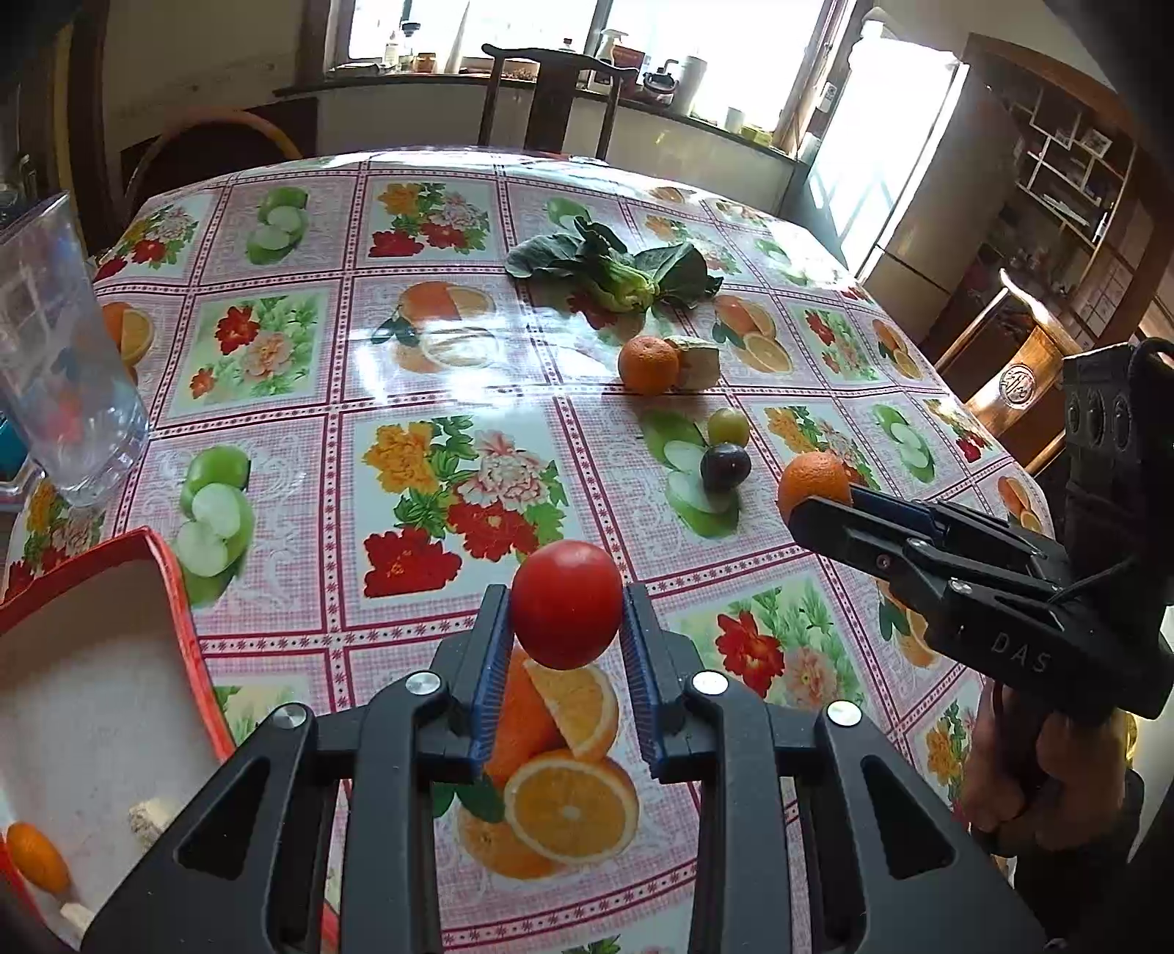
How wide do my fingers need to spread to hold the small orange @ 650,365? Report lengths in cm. Roughly 3.6cm.
